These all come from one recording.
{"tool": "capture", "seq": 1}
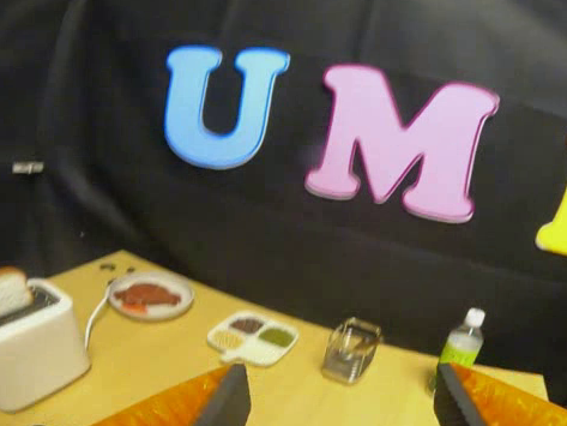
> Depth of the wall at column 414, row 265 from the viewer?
about 77.9 centimetres
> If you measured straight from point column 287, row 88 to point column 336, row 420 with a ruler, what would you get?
about 73.9 centimetres
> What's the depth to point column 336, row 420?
about 54.8 centimetres
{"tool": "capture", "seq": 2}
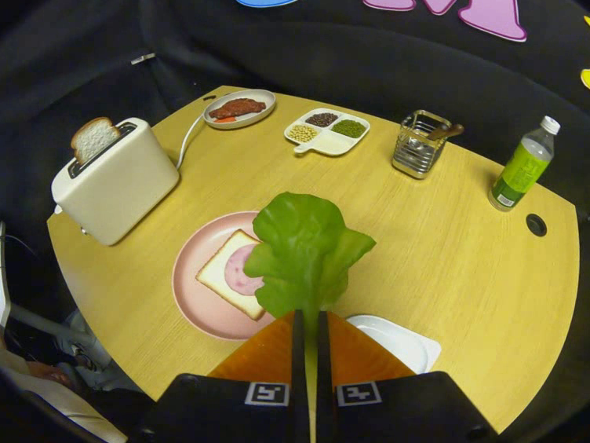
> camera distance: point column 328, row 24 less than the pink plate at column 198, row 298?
no
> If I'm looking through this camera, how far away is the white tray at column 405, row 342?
about 25.5 centimetres
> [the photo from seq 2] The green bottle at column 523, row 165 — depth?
about 26.6 centimetres
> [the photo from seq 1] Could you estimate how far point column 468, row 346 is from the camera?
about 55.3 centimetres
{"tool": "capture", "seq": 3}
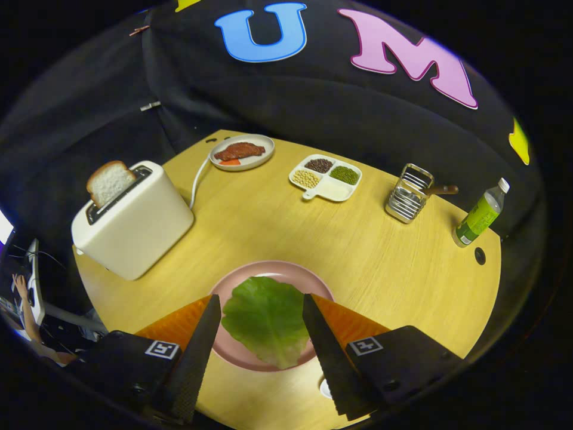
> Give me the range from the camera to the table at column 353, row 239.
about 36.6 centimetres
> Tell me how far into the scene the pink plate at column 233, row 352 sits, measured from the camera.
about 21.9 centimetres
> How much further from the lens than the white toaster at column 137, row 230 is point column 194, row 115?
about 48.1 centimetres
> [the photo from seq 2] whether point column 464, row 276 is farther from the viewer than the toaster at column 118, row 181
no
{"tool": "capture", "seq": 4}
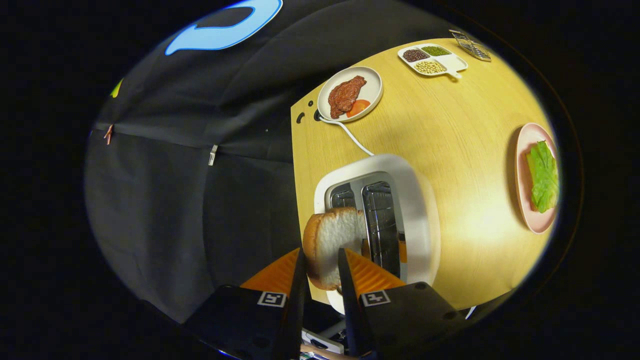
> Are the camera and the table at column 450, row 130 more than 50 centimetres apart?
no
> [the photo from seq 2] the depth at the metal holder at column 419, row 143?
about 37.5 centimetres
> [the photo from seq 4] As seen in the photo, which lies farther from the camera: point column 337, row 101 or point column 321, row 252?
point column 337, row 101
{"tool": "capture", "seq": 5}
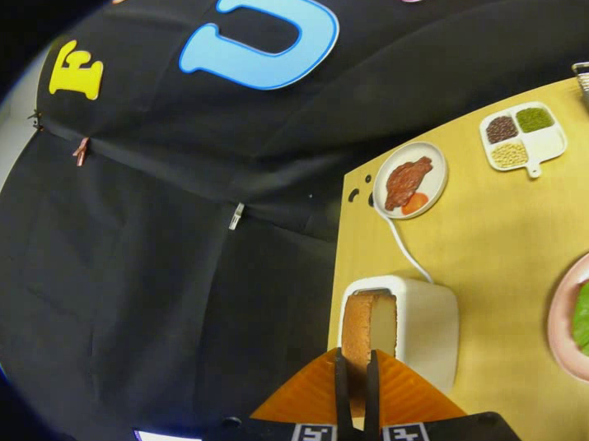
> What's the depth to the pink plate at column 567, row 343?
about 16.6 centimetres
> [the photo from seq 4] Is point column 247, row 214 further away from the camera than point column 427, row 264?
yes
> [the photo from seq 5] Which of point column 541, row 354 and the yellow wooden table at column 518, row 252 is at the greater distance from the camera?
the yellow wooden table at column 518, row 252
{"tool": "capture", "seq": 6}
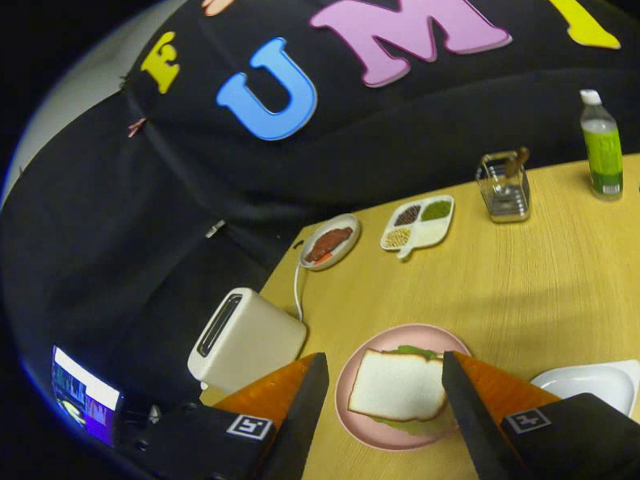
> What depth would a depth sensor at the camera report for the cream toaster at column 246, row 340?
about 42.4 centimetres
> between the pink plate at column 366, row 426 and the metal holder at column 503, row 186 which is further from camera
the metal holder
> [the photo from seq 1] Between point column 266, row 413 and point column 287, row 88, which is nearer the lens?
point column 266, row 413
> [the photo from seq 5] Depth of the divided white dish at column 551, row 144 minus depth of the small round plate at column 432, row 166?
about -24.4 centimetres
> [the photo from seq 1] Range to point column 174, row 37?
about 90.4 centimetres
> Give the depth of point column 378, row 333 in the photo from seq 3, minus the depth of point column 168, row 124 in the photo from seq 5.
-64.0 centimetres
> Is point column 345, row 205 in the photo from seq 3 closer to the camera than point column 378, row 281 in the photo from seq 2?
no
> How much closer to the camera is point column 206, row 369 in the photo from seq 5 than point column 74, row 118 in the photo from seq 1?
39.6 centimetres
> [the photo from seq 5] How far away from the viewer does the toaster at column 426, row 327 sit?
about 29.0 centimetres
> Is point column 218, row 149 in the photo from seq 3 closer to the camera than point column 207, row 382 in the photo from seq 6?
no
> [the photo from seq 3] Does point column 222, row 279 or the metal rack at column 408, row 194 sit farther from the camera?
the metal rack at column 408, row 194
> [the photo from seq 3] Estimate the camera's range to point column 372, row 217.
about 39.8 centimetres
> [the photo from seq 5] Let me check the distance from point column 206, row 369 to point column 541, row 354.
about 88.8 centimetres
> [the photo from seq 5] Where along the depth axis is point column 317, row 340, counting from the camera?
about 92.6 centimetres
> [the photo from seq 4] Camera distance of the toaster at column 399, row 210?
about 12.5 centimetres
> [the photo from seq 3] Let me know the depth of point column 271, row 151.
about 55.1 centimetres
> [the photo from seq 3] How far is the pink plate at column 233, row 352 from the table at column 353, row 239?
about 31.3 centimetres
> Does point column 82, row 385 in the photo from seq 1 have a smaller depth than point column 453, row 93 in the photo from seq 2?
no
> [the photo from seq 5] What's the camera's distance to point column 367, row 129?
about 66.3 centimetres
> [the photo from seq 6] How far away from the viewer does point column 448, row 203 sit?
about 51.7 centimetres
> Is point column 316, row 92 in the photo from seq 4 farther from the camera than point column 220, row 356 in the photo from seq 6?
yes
